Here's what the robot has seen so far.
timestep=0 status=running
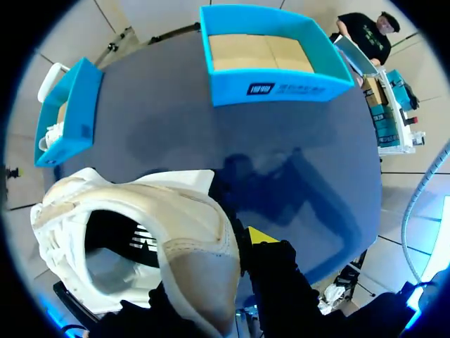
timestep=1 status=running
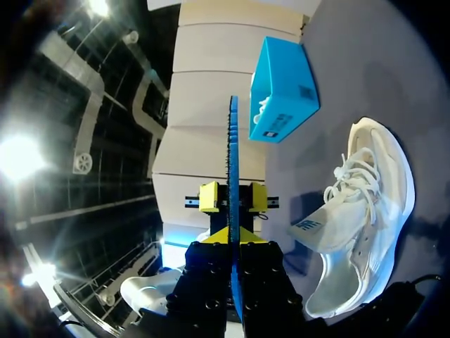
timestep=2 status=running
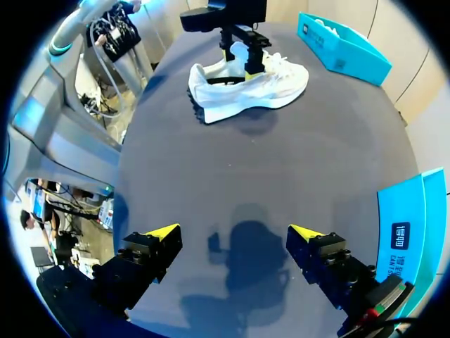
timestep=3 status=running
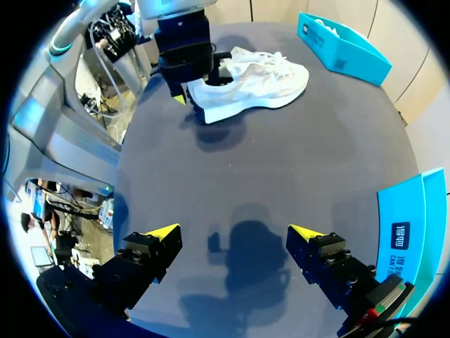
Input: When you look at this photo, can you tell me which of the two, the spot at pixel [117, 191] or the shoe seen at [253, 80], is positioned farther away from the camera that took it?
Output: the spot at pixel [117, 191]
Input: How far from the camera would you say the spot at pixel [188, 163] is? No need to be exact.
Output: approx. 29cm
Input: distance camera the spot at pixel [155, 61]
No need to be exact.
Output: approx. 165cm
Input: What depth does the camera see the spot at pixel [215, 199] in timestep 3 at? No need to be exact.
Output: approx. 26cm
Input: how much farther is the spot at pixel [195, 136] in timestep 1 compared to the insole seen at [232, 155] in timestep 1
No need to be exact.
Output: approx. 171cm
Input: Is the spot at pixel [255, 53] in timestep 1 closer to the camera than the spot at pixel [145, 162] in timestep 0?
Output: no
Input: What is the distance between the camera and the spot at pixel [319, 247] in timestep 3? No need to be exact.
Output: approx. 6cm
